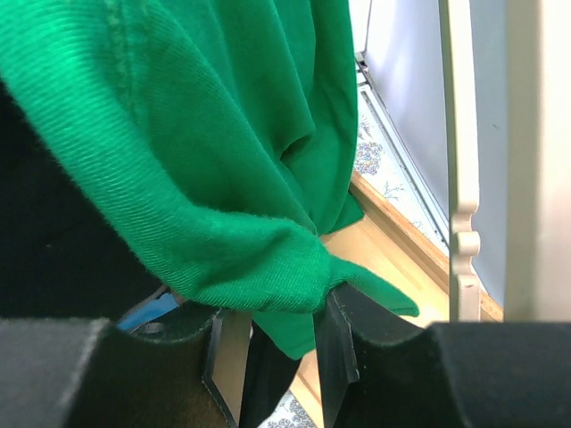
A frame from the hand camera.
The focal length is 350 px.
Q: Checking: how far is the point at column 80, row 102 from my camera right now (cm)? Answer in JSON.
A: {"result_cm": 5.6}
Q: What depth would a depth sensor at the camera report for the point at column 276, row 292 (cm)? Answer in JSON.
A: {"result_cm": 8.9}
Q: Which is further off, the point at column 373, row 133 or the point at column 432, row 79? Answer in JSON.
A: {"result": "point at column 373, row 133"}
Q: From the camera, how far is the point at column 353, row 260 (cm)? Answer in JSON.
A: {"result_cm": 47.0}
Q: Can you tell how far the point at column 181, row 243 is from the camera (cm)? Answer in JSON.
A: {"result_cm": 7.6}
